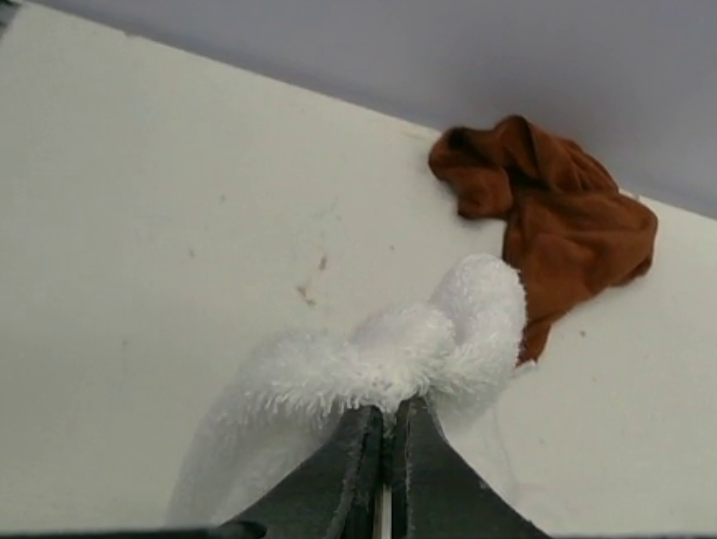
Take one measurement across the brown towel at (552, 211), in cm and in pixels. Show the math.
Physical size ≈ 19.4 cm
Endpoints: (509, 118), (592, 296)
Apparent size = √((592 − 509)² + (296 − 118)²) = 196 px
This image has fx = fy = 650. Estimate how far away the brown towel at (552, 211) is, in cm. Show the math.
Distance from the camera = focal length × physical size / apparent size = 650 × 19.4 / 196 = 64.3 cm
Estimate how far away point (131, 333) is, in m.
0.47
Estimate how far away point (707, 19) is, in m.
0.58
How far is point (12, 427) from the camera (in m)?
0.41
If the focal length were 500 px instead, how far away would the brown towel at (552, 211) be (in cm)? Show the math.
Distance from the camera = focal length × physical size / apparent size = 500 × 19.4 / 196 = 49.5 cm
